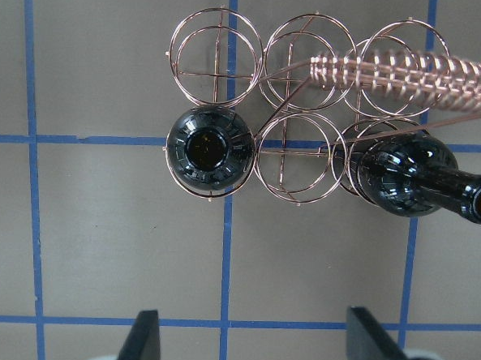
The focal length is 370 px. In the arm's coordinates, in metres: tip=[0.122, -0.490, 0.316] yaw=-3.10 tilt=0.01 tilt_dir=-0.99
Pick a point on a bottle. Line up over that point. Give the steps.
Bottle: at (209, 143)
Where the gripper would land: (234, 209)
Offset right in the image ≈ -0.019 m
Offset up in the image ≈ 0.078 m
Image right, in the arm's axes = (cos(yaw), sin(yaw)) = (cos(-3.10), sin(-3.10)) = (-0.999, -0.042)
Image up, in the arm's axes = (-sin(yaw), cos(yaw)) = (0.042, -0.999)
Move = offset right × image right + offset up × image up = -0.019 × (-0.999, -0.042) + 0.078 × (0.042, -0.999) = (0.022, -0.077) m
Target = tip + move = (0.122, -0.490) + (0.022, -0.077) = (0.144, -0.567) m
Distance to move = √(0.022² + (-0.077)²) = 0.080 m
Lined up before the move (within 0.02 m)? 0.080 ≥ 0.02, so no
